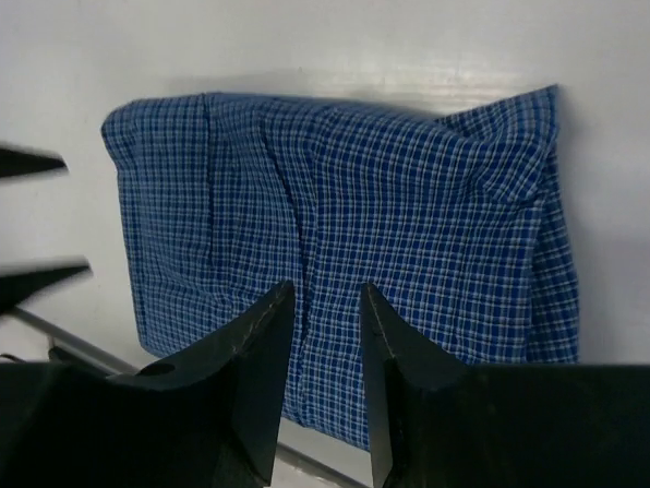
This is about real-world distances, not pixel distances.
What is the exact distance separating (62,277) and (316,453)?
248mm

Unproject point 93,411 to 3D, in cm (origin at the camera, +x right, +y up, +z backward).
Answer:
(-2.0, -1.4, -3.7)

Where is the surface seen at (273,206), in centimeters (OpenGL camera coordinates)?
(-3.5, 2.6, -29.7)

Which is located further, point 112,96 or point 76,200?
point 76,200

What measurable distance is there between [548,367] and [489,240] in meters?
0.209

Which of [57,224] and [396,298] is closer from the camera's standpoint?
[396,298]

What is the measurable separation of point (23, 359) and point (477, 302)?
0.671m

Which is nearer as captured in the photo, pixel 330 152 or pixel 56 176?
pixel 330 152

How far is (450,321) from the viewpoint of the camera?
244mm

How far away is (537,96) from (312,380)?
21.8 centimetres

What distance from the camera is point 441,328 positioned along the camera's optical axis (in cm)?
24.7

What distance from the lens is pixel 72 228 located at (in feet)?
1.585

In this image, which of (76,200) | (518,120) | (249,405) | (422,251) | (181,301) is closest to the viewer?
(249,405)

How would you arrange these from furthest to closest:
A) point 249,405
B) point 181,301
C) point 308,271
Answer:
point 181,301 → point 308,271 → point 249,405

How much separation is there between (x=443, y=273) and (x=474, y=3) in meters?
0.147

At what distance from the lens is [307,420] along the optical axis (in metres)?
0.300

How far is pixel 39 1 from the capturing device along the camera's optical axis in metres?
0.409

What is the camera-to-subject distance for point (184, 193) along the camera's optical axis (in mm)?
323

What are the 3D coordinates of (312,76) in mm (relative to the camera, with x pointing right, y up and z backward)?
(-8, 110, -280)

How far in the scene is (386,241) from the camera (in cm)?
26.3

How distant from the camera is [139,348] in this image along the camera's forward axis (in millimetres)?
477

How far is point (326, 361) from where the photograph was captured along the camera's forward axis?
11.28 inches

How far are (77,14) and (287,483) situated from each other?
0.464m
